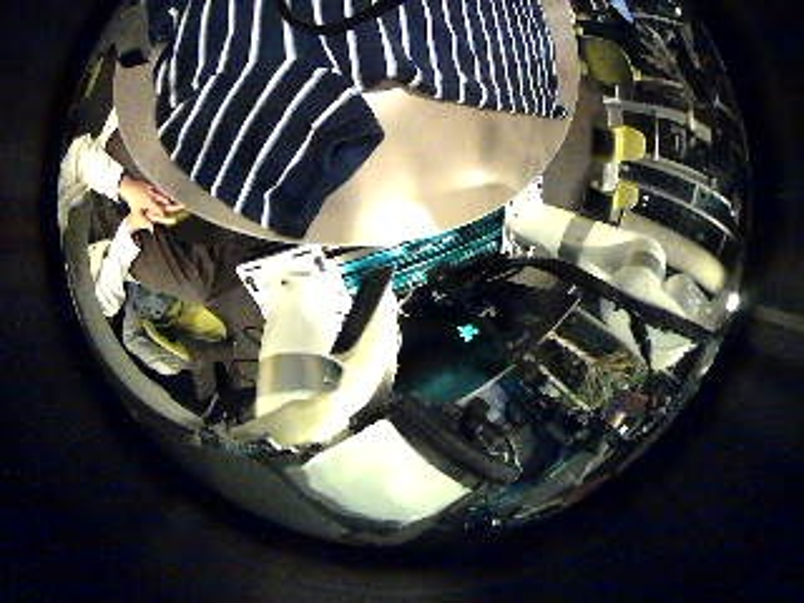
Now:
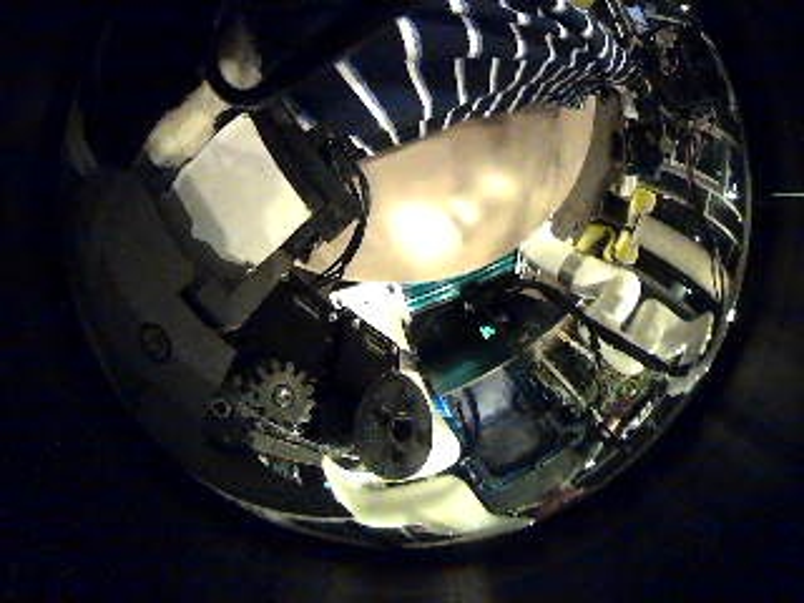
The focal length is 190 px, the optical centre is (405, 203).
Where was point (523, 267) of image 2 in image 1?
[511, 246]
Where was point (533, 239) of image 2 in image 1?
[521, 207]
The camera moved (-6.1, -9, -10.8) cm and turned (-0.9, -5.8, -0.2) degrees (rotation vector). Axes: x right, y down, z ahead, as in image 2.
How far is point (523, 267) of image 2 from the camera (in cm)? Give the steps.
Same point in image 1: (511, 246)
Lens distortion: too large to triangulate
Estimated depth: about 47.5 cm
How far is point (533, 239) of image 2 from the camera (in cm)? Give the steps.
Same point in image 1: (521, 207)
Lens distortion: too large to triangulate
Estimated depth: about 43.9 cm
